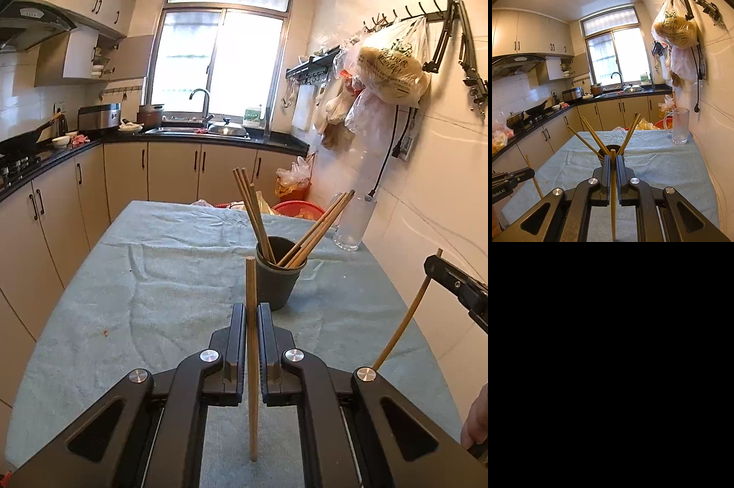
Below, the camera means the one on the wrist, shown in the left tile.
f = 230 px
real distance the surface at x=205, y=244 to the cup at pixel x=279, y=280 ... 22.7 centimeters
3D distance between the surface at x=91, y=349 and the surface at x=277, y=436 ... 27.4 centimeters
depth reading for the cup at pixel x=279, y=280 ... 33.8 centimeters
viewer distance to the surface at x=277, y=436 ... 20.1 centimeters
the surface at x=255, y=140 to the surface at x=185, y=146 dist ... 47.8 centimeters
